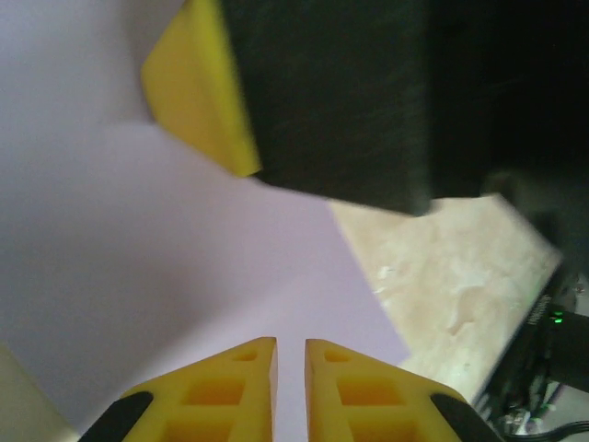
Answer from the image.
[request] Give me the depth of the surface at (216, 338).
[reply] about 4.4 inches
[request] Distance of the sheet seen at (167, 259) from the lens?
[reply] about 3.9 inches
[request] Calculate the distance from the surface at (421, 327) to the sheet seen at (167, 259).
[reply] about 5.8 inches
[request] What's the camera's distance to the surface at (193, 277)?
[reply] about 4.1 inches
